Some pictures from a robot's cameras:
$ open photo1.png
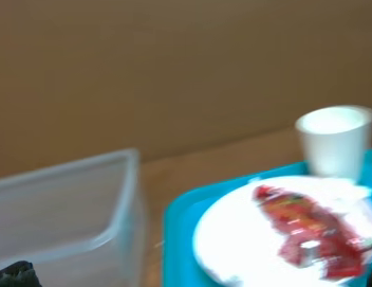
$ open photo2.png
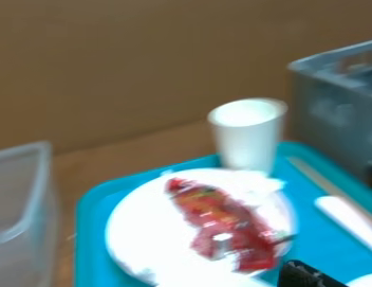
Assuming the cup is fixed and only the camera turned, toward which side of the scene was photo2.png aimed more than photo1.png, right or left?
Right.
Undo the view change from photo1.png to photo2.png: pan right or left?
Left.
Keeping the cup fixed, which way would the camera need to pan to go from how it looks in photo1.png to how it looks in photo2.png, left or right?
Right.
